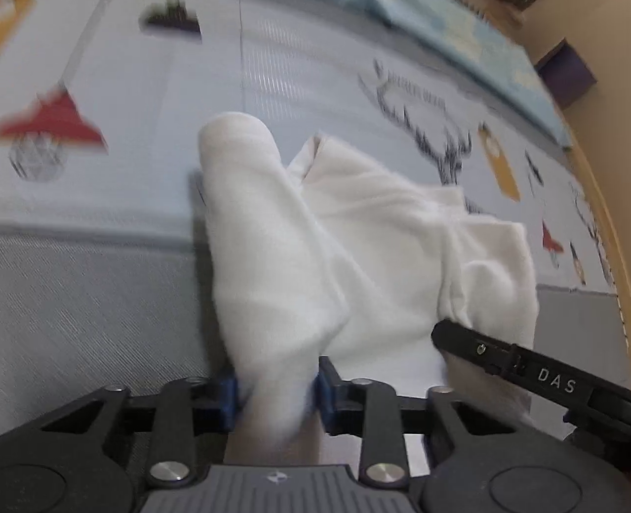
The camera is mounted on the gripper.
Which of the spot at pixel <404, 370> and the spot at pixel <533, 190> is at the greater distance from the camera?
Answer:
spot at pixel <533, 190>
What's the spatial distance between the spot at pixel <41, 144> and the spot at pixel <533, 190> (cm)? Number only.
Answer:
62.6
Compared with the spot at pixel <120, 497>, is the spot at pixel <41, 144> farther from the camera?
Answer:
yes
Distance of the spot at pixel <158, 11> from the lens (cm)? Number only.
Answer:
25.3
The spot at pixel <119, 198> to the spot at pixel <158, 11>, how far (cm)? Number only.
Answer:
20.7
Find the distance between the spot at pixel <119, 198> and the camera. Answer in cm. Number only.
Answer:
17.5
Please verify whether the lens is less than 8 centimeters from the spot at pixel <58, 77>.
Answer:
no
